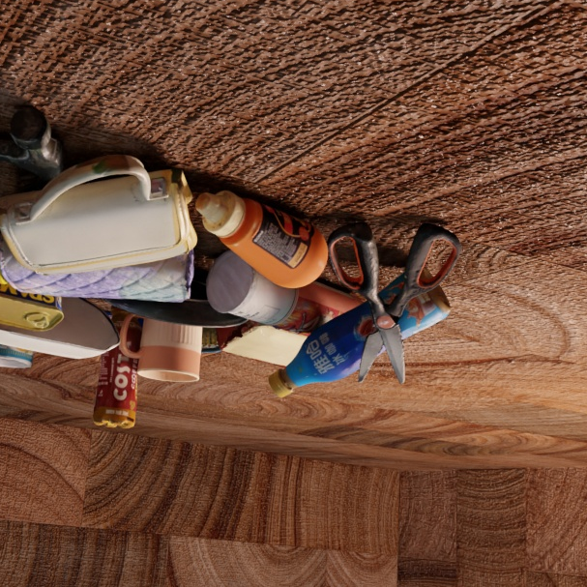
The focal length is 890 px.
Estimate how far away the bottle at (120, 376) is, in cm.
122.0
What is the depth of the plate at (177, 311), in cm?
103.6
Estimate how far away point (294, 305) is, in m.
0.993
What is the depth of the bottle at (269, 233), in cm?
82.6
